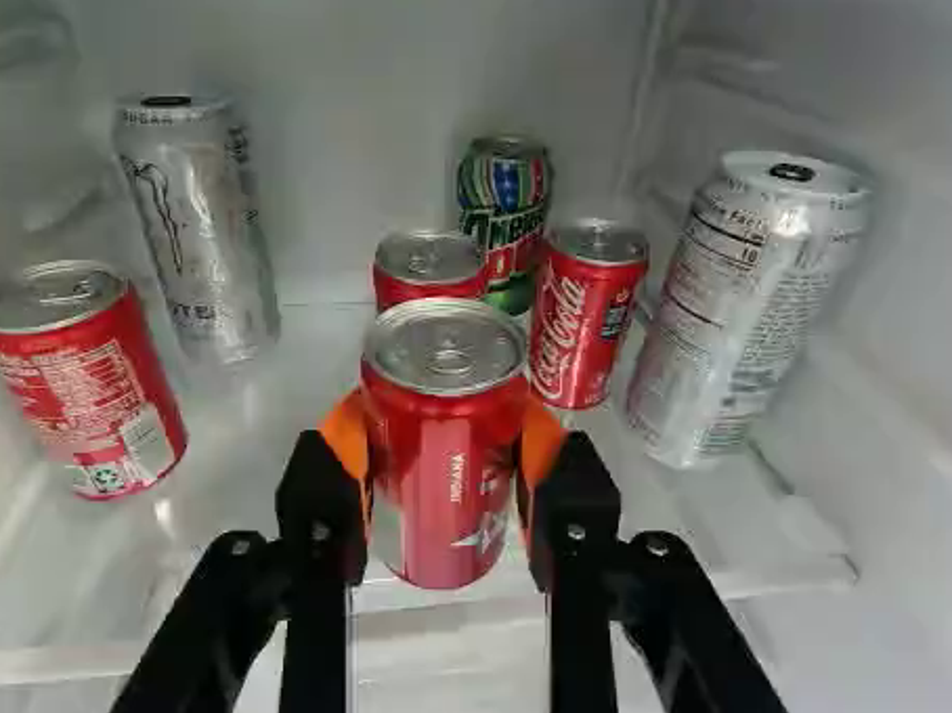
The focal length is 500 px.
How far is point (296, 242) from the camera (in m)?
0.382
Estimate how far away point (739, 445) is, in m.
0.261
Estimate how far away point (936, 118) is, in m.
0.182
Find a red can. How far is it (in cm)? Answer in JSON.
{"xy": [59, 330], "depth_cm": 19.0}
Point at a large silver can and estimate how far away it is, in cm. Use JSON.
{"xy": [181, 143], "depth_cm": 24.3}
